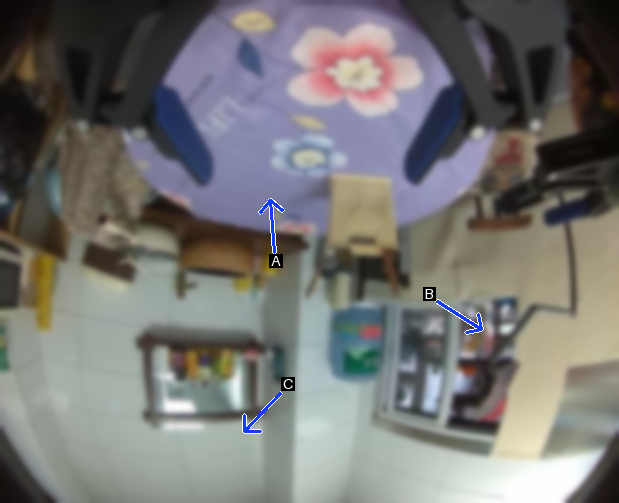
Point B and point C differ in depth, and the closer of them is point B.
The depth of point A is 615 millimetres.
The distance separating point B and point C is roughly 1589 millimetres.
